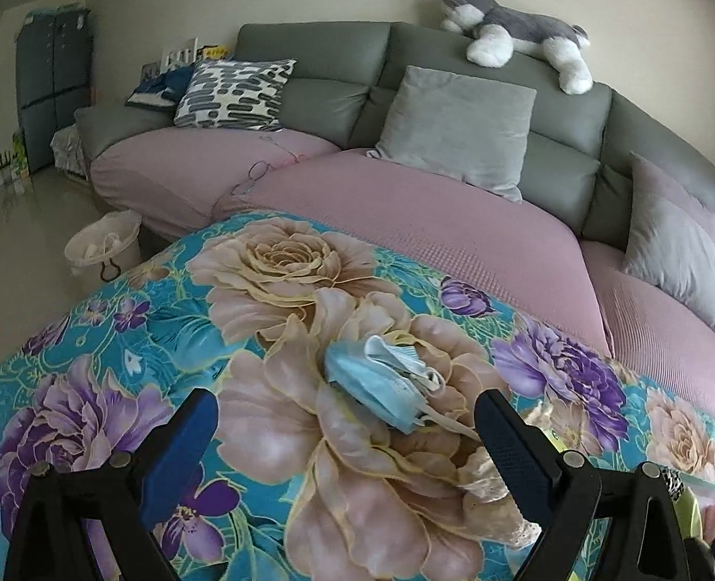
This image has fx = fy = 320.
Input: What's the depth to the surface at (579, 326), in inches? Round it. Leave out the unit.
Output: 16
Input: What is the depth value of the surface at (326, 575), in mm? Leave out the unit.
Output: 144
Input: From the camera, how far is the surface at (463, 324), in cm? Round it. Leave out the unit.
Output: 34
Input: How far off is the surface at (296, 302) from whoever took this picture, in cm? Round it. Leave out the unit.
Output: 32
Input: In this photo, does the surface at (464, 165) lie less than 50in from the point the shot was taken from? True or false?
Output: True
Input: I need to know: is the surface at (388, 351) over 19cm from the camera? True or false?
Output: True
